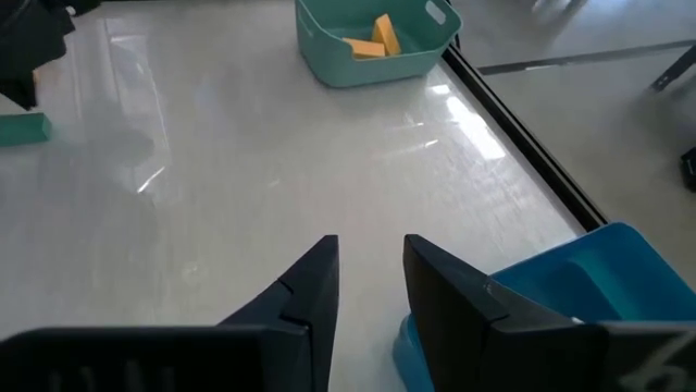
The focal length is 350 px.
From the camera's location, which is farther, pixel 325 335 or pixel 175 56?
pixel 175 56

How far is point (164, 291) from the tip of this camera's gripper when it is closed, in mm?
236

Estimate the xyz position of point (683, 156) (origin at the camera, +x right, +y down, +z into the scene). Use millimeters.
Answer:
(1865, -200, 1928)

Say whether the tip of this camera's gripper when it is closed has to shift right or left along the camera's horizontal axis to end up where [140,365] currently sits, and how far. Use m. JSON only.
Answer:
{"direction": "left", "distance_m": 0.030}

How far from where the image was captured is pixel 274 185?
35.3 centimetres

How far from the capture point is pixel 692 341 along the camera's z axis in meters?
0.04

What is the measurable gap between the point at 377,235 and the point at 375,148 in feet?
0.37

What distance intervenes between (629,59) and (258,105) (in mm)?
3102

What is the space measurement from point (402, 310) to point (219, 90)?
0.32 meters

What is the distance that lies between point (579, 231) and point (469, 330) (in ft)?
1.33

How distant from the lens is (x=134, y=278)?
279mm

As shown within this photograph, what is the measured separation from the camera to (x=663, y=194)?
1.74m

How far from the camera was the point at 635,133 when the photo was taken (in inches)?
78.51

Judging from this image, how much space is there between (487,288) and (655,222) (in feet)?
6.89

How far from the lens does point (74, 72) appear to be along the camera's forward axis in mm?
388

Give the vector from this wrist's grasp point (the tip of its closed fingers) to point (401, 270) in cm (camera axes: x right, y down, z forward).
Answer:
(4.2, 5.3, 21.8)

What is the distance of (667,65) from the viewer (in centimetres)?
253.1

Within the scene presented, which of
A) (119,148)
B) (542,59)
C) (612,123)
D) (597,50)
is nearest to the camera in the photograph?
(119,148)

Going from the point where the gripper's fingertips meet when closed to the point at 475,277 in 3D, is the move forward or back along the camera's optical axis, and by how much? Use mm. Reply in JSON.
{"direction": "back", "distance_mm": 32}

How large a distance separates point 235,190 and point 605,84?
8.849 feet

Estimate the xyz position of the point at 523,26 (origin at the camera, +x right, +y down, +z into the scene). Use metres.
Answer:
(1.269, -1.179, 2.490)

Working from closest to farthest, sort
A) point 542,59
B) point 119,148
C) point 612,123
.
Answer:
point 119,148, point 612,123, point 542,59

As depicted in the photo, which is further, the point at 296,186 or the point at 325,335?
the point at 296,186

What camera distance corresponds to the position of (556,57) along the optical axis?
2.32m

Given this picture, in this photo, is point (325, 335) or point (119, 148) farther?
point (119, 148)

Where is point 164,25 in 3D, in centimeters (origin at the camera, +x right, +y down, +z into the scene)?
(-23.7, -22.0, 46.1)

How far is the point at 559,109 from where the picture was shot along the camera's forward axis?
1.99 meters
